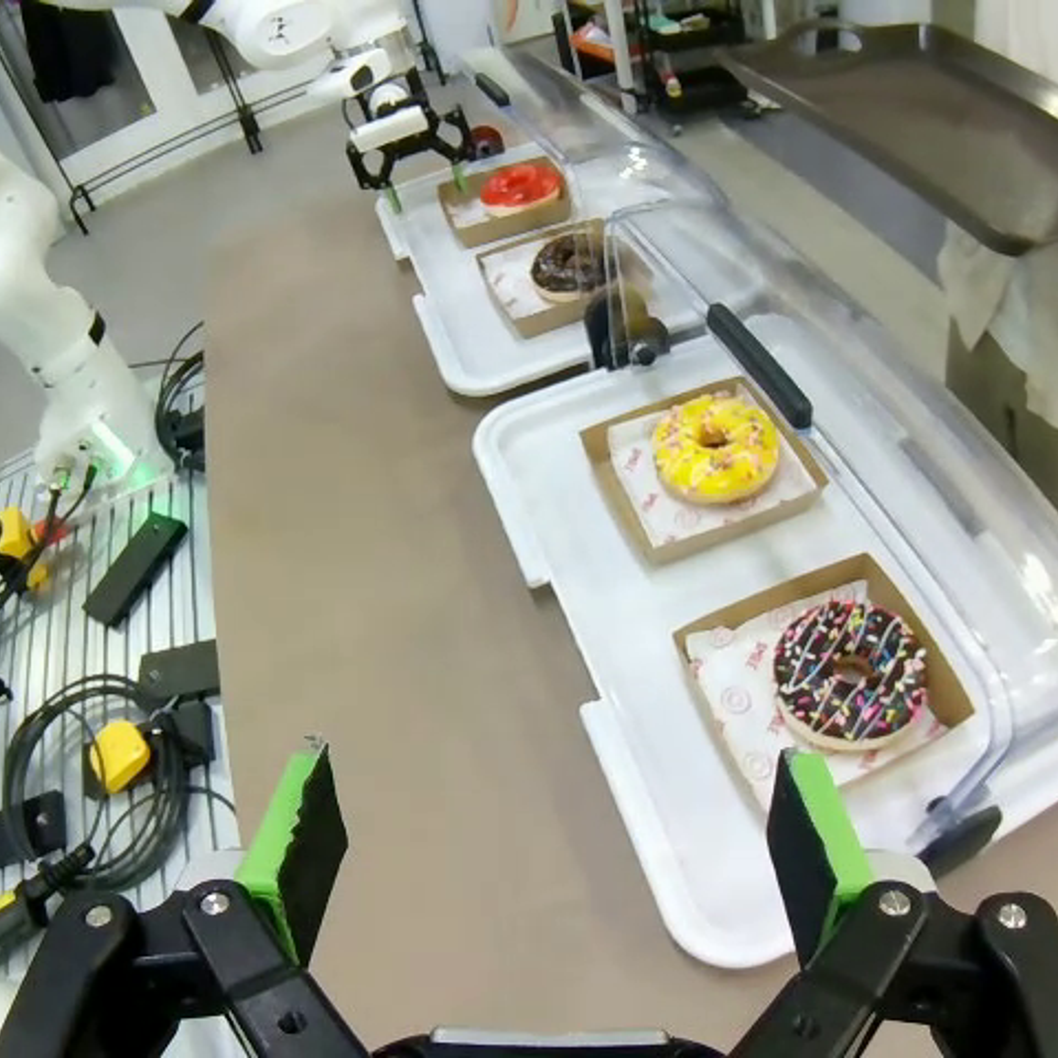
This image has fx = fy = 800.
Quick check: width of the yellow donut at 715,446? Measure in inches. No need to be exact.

Just about 4 inches.

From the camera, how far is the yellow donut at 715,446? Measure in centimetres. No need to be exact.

That's 58 centimetres.

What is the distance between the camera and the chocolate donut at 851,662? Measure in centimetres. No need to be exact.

44 centimetres or so.

